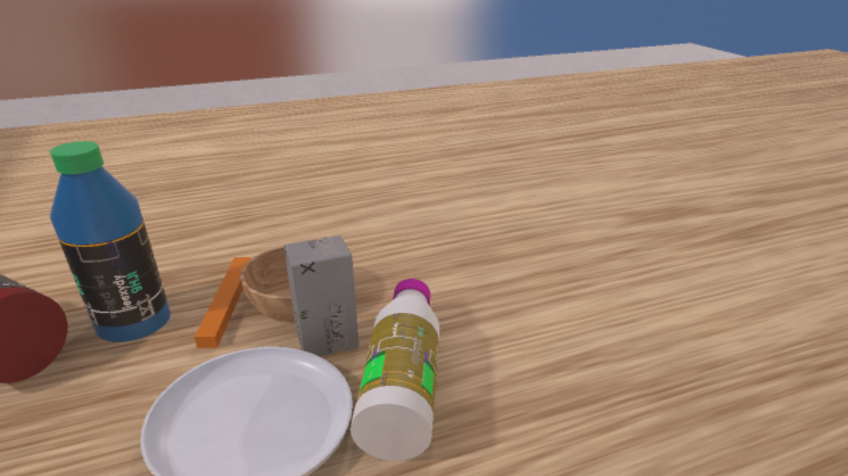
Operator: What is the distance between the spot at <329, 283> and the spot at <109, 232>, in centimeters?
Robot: 16.1
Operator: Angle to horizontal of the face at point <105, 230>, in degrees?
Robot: 90
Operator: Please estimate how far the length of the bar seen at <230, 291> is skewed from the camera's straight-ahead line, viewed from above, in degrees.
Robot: 2
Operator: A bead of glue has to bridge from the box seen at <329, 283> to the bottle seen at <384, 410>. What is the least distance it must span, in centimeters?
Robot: 1.4
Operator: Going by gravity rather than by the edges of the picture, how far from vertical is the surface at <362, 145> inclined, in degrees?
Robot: 90
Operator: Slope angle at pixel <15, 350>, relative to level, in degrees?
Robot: 90
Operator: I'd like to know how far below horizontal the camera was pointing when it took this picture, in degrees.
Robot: 28
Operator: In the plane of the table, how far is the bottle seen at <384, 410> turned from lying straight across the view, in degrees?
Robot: 86
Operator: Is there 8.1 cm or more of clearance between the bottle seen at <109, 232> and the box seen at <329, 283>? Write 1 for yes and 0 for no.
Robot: 1
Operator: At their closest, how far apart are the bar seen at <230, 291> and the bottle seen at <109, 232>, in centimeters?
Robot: 3.5
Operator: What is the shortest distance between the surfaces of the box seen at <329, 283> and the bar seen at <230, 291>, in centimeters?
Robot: 6.0
